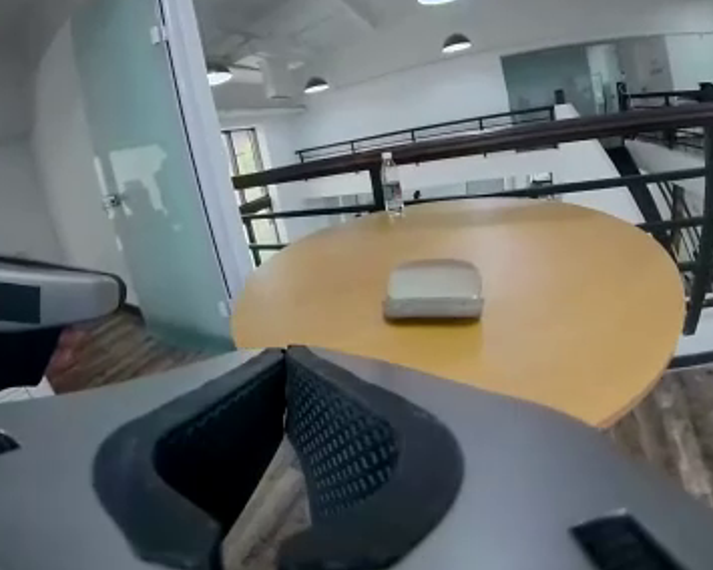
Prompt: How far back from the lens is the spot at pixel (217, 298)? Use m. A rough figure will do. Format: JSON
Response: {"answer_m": 1.5}

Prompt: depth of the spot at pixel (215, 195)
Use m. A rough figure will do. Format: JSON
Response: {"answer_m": 1.3}

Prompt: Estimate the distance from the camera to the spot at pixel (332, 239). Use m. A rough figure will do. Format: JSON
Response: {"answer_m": 1.0}

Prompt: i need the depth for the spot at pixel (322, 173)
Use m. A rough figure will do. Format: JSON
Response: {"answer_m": 1.3}

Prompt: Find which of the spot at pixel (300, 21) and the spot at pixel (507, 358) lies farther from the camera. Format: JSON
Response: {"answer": "spot at pixel (300, 21)"}

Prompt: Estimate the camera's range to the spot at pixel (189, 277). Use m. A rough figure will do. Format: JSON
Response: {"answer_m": 1.5}

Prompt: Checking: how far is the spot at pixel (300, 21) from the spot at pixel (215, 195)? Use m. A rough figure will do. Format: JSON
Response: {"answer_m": 4.9}

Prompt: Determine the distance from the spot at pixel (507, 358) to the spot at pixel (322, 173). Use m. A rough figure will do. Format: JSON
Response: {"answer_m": 1.1}

